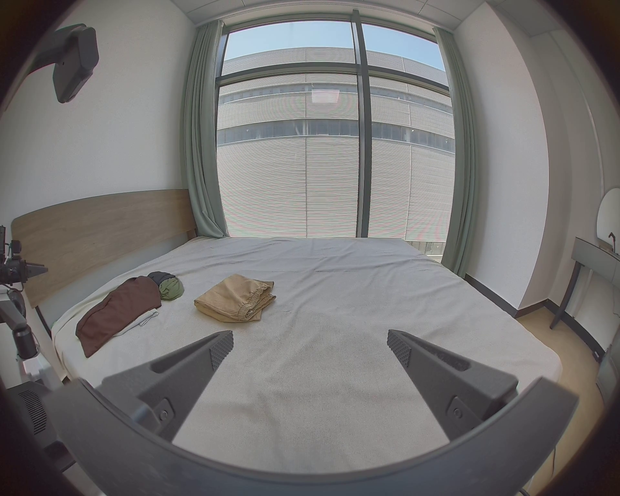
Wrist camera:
Q1. Work out whether the surface at (376, 244) or the surface at (270, 311) is the more distant one.
A: the surface at (270, 311)
B: the surface at (376, 244)
A1. B

Q2. Tell which is farther away: the surface at (250, 287) or the surface at (446, 325).
A: the surface at (446, 325)
B: the surface at (250, 287)
A2. B

Q3. Along the viewing direction, how far away is the surface at (400, 379)?
A: 0.42 metres
B: 0.64 metres
C: 0.28 metres
D: 0.97 metres
A3. C

Q4. Let me know the depth of the surface at (323, 202).
A: 0.41 metres
B: 0.79 metres
C: 1.52 metres
D: 0.21 metres
A4. C

Q5. Give the depth of the surface at (211, 156) relative to the camera.
A: 2.48 metres
B: 1.23 metres
C: 0.30 metres
D: 0.61 metres
A5. B

Q6. how far apart the surface at (270, 311) and the surface at (250, 287)
A: 0.20 metres
B: 0.07 metres
C: 0.12 metres
A6. C

Q7. What is the Euclidean distance between the surface at (400, 379) and the surface at (446, 325)?
A: 0.48 metres
B: 0.08 metres
C: 0.27 metres
D: 0.15 metres
A7. C

